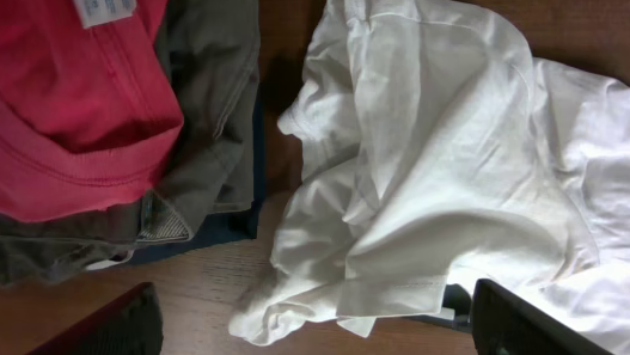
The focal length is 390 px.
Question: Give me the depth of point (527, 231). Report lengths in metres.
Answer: around 0.225 m

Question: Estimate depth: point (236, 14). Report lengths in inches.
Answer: around 8.2 in

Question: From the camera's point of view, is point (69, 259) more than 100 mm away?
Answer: yes

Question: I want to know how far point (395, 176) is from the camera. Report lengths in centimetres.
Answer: around 22.6 cm

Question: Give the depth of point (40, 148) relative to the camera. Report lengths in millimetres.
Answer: around 193 mm

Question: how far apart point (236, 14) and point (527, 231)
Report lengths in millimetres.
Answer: around 206 mm

